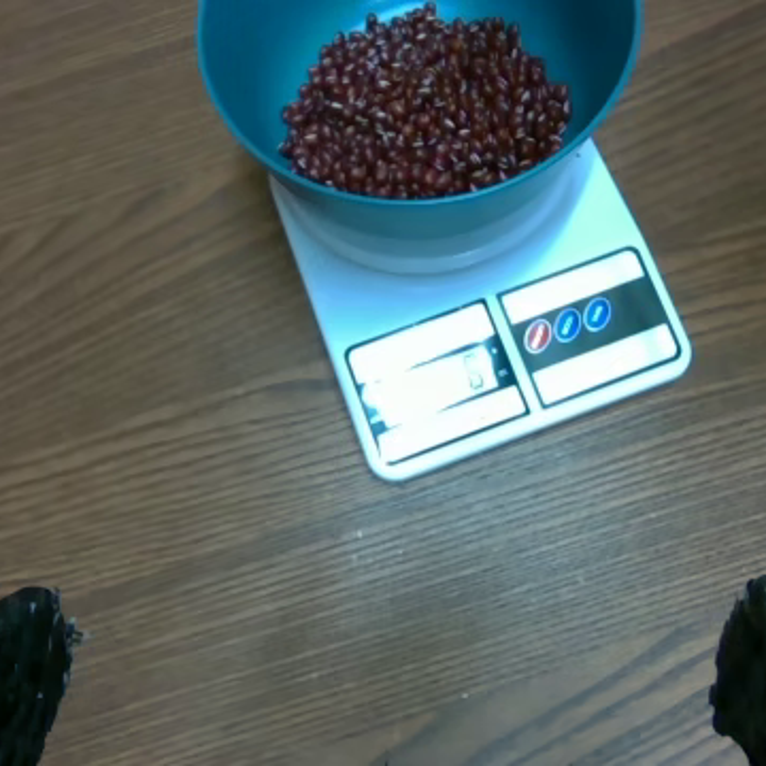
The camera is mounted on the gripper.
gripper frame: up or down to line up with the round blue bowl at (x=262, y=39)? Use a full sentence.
In the tool frame, pointing straight at the round blue bowl at (x=262, y=39) requires the gripper to move up.
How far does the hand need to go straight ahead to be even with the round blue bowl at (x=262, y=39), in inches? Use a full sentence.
The gripper's remaining advance to be level with the round blue bowl at (x=262, y=39) is 10.3 inches.
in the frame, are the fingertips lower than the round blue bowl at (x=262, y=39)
Yes.
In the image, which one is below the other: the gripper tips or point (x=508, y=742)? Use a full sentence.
In the image, point (x=508, y=742) is below the gripper tips.
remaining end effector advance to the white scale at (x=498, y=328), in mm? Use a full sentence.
To be level with the white scale at (x=498, y=328), the gripper must still advance 218 millimetres.
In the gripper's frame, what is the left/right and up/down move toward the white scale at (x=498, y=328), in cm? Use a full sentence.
In the gripper's own frame, pointing the fingers straight at the white scale at (x=498, y=328) calls for a shift of 4.2 centimetres to the right and 4.2 centimetres down.
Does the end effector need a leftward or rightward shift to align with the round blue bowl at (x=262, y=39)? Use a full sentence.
To center on the round blue bowl at (x=262, y=39), the arm must translate left.
